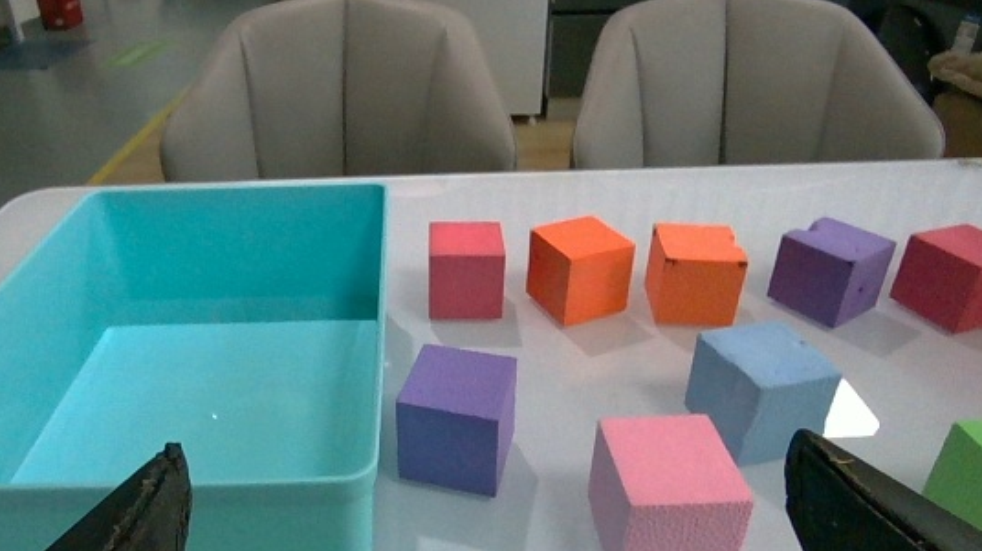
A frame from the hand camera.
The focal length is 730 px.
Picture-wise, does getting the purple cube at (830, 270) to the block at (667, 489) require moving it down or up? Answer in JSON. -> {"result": "down"}
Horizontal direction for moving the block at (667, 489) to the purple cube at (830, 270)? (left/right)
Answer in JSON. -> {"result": "right"}
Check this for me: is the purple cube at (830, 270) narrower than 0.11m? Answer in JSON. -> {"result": true}
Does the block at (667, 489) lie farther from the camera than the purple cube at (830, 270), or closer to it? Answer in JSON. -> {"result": "closer"}
